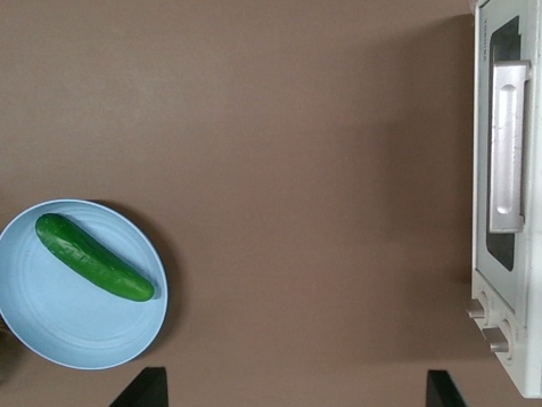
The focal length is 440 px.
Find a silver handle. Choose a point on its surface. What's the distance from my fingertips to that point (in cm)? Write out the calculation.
Where the fingertips would meet: at (305, 370), depth ≈ 15.5 cm
Silver handle: at (511, 75), depth ≈ 33.2 cm
Forward = object depth − fingertip depth = 33.2 − 15.5 = 17.7 cm
Right of the fingertips ≈ 14.6 cm
Down from the fingertips ≈ -16.3 cm
Distance = √(forward² + right² + down²) = √(17.7² + 14.6² + (-16.3)²) = 28.1 cm
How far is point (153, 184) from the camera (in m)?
0.551
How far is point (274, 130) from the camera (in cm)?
53.6
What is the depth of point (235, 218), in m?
0.558
